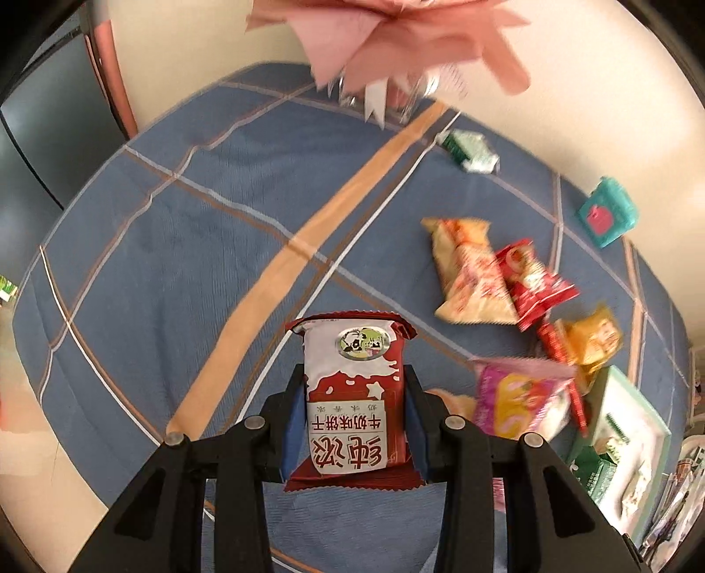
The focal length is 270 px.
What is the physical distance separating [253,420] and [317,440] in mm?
28

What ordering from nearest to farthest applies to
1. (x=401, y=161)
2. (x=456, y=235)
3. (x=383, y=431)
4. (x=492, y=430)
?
1. (x=383, y=431)
2. (x=492, y=430)
3. (x=456, y=235)
4. (x=401, y=161)

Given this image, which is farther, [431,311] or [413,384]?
[431,311]

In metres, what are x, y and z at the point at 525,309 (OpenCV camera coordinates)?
(0.142, 0.005, 0.188)

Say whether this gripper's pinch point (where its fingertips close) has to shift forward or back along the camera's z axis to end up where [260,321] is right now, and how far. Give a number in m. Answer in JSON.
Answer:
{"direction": "forward", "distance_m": 0.062}

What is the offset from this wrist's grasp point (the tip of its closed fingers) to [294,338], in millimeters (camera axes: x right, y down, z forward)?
(-41, -9, 61)

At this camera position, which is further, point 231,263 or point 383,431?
point 231,263

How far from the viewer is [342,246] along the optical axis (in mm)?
223

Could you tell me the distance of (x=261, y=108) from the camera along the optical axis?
30.7cm

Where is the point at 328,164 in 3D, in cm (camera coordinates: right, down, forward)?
(-2.4, -14.8, 26.2)

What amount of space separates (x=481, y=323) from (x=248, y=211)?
230 millimetres

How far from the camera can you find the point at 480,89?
0.976 ft

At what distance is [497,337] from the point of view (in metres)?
0.206

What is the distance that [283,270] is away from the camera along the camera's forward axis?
0.686ft

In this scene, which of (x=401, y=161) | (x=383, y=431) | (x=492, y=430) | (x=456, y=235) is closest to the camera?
(x=383, y=431)

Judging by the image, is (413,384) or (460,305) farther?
(460,305)

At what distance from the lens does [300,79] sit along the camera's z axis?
0.357 m

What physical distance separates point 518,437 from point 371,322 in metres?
0.107

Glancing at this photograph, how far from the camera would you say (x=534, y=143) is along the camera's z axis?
31.8 centimetres

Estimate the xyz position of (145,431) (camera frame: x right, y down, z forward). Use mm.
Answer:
(-163, 101, 149)

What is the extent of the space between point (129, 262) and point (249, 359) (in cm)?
17.0

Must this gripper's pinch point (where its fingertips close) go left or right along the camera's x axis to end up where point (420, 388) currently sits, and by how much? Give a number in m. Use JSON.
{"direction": "right", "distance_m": 0.026}

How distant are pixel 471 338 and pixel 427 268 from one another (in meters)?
0.069

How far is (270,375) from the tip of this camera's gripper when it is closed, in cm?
7.7

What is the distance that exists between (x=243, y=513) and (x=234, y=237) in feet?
0.713

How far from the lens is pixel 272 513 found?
5.52 inches

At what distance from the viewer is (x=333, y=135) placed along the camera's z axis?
11.17 inches
